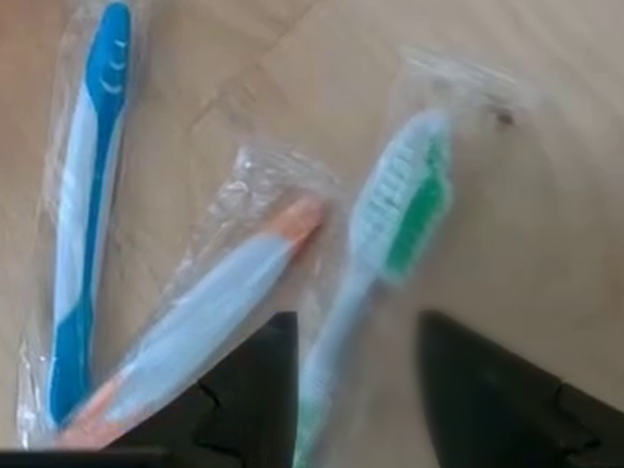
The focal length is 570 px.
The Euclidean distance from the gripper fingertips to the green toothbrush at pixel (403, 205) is 2.6 cm.
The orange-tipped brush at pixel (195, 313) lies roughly 4.5 cm from the fingertips.
